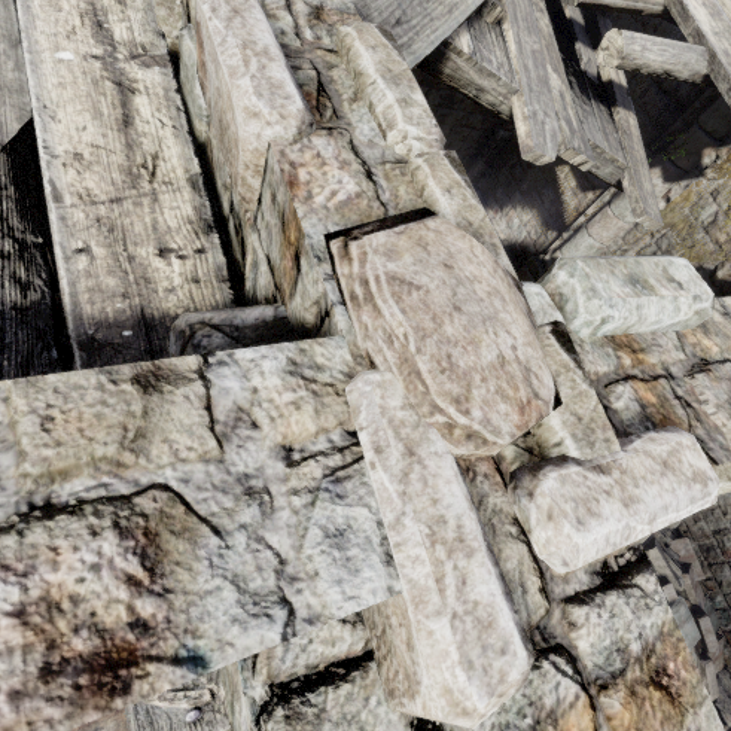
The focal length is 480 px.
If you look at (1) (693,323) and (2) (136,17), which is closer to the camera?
(1) (693,323)

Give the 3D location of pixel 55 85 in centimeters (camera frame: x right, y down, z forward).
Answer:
(-123, -111, 198)

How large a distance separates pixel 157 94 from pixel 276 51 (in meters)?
0.85

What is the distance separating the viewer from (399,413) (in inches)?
42.7

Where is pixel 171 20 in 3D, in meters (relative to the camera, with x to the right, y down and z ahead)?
(-0.88, -1.58, 2.26)

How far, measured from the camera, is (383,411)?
108 cm

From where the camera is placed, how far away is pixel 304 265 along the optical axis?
4.48ft

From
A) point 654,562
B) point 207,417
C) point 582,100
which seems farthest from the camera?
point 654,562

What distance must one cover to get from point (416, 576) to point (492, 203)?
1439 cm

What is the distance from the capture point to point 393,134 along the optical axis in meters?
1.62

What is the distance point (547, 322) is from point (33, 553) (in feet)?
4.20

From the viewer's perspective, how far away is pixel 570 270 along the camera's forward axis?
4.74ft

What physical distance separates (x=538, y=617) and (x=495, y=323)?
674mm

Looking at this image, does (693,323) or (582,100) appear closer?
(693,323)

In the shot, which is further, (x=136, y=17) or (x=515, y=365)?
(x=136, y=17)

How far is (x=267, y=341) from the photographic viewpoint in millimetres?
1479

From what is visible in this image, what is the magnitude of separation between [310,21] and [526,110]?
130 inches

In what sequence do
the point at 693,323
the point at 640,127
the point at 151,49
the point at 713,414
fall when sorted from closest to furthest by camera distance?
1. the point at 713,414
2. the point at 693,323
3. the point at 151,49
4. the point at 640,127

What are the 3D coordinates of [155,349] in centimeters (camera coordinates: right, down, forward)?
(-72, -5, 168)

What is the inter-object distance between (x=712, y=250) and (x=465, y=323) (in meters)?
10.1

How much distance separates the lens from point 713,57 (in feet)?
16.3

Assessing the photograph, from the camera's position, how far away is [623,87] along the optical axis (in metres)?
6.48

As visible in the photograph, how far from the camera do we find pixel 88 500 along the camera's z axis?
0.87 m
